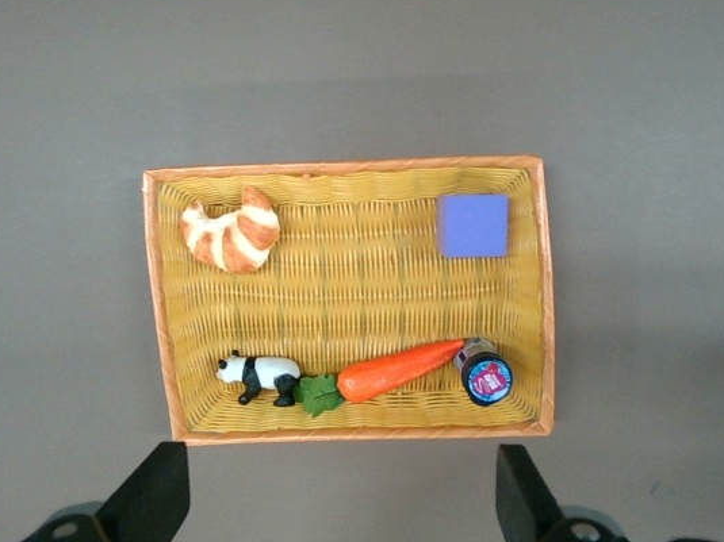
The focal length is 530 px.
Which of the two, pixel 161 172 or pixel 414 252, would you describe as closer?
pixel 161 172

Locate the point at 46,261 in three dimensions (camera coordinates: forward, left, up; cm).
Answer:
(59.5, 35.5, 1.1)

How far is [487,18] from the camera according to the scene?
55.6 centimetres

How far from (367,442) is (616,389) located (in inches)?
11.52

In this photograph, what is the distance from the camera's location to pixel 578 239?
575 mm

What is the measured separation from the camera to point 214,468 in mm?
613

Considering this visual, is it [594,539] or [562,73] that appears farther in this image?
[562,73]

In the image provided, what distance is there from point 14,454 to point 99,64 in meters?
0.46

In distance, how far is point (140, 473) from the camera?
13.0 cm

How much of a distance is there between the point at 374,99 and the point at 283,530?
508 millimetres

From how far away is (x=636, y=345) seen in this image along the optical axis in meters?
0.58

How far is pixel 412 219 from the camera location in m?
0.57

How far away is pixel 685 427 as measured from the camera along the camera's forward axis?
1.941ft

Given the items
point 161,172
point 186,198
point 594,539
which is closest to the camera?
point 594,539

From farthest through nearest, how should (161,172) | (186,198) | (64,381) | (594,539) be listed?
(64,381)
(186,198)
(161,172)
(594,539)

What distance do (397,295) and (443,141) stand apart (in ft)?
0.58

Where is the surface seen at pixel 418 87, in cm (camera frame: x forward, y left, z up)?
(56.5, -6.1, 19.8)

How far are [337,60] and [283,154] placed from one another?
117 mm

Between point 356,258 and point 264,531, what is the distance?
0.34 metres

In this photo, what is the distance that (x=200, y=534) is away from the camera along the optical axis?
0.62 m

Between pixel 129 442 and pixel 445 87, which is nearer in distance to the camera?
pixel 445 87

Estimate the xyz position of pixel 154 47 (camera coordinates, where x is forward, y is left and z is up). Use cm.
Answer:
(56.9, 22.3, 24.0)

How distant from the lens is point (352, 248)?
1.900ft
